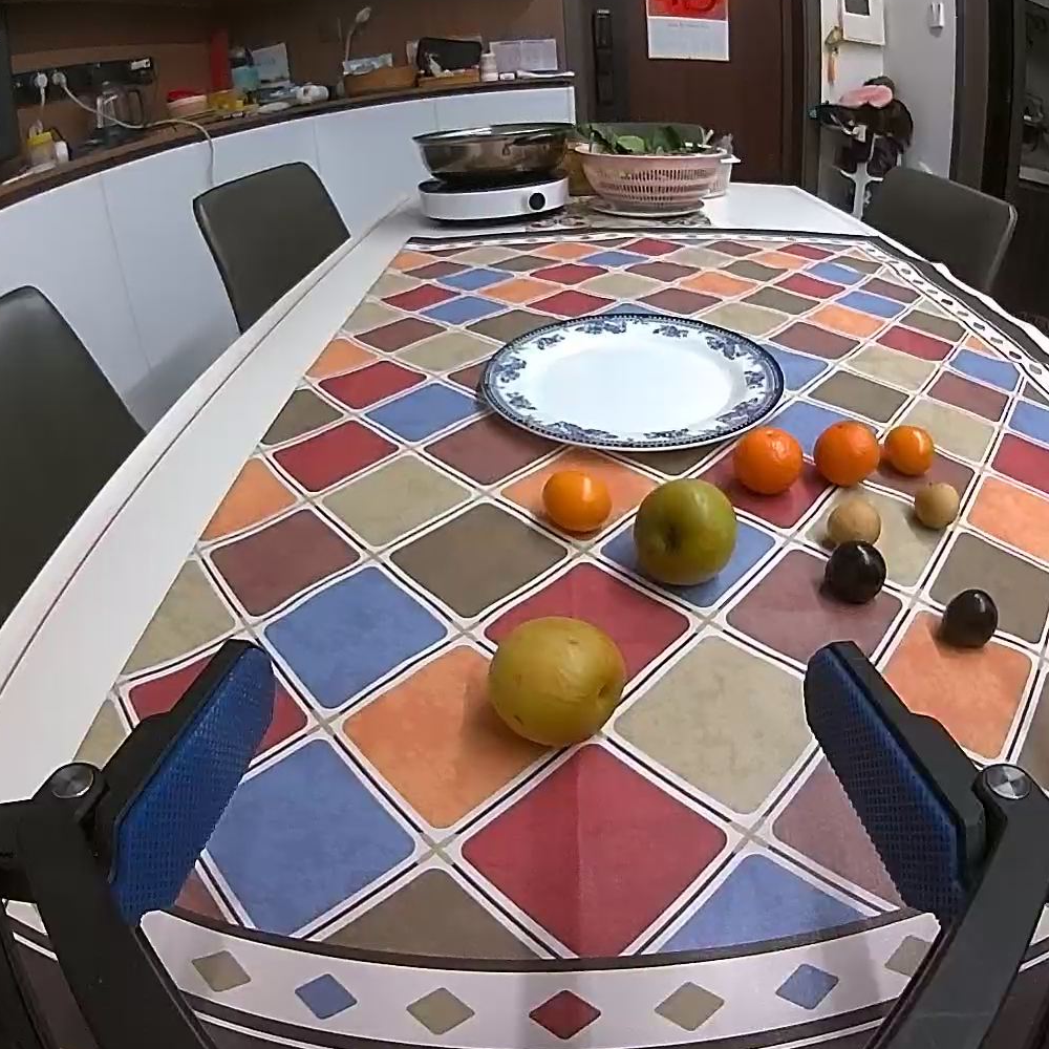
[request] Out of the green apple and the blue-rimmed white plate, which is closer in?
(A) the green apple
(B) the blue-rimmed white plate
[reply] (A)
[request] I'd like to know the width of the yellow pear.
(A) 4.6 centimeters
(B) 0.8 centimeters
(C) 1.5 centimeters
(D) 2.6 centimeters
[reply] (A)
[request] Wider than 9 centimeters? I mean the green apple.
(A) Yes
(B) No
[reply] (B)
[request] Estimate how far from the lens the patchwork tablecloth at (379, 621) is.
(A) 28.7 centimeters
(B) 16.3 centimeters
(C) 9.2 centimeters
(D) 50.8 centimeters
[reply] (A)
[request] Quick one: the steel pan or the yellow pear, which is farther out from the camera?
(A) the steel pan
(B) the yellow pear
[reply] (A)
